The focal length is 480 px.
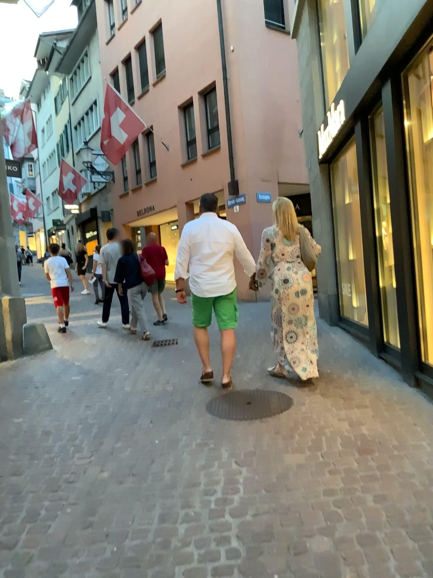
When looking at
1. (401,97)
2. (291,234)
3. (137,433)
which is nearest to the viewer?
(137,433)

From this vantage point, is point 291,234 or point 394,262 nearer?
point 394,262

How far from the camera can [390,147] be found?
13.0ft

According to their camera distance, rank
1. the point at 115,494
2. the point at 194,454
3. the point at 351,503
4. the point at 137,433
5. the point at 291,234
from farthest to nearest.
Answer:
the point at 291,234 → the point at 137,433 → the point at 194,454 → the point at 115,494 → the point at 351,503

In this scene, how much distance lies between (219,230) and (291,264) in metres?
0.71

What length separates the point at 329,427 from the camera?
3268 mm

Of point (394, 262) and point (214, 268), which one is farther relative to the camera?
point (214, 268)

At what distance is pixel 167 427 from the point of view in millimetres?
3586

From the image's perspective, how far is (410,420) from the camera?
3.24m

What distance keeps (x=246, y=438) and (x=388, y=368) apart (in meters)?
1.79

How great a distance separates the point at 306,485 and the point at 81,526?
116 cm

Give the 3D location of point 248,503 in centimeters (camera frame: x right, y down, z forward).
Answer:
(16, 111, 242)

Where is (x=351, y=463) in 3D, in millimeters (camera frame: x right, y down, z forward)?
(768, 1014, 2713)

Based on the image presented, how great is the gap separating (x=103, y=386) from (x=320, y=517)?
9.92 ft

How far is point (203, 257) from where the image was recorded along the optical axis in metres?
4.27

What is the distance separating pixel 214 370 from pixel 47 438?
1.62m

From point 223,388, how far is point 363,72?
3.02m

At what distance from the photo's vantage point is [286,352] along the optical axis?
14.3ft

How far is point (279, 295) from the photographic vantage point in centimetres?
434

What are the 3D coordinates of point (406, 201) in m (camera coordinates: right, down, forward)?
(1.53, -0.66, 3.87)

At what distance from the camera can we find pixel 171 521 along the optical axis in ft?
7.66

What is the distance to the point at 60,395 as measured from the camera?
14.9 feet
